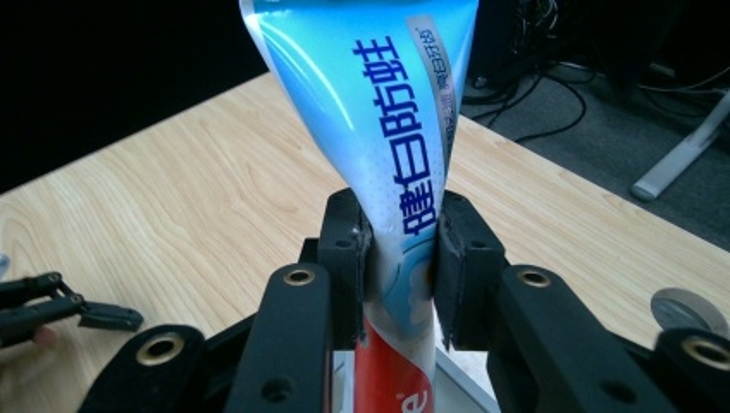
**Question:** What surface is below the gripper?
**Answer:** A light wood-grain tabletop

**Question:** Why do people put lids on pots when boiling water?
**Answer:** A lid traps heat, so the water boils faster.

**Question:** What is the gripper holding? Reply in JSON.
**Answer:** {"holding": "toothpaste tube"}

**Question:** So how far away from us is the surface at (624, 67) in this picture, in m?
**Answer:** The estimated depth of the surface at (624, 67) from the camera is 1.321 meters.

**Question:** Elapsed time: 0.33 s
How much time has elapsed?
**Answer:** 0.33 s

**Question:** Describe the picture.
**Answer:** A black gripper squeezes a blue, white and red tube above a light wood-grain table, with dark cables on the floor behind.

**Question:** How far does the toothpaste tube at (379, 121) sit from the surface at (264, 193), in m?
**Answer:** Between the surface at (264, 193) and the toothpaste tube at (379, 121), the distance is 0.323 meters.

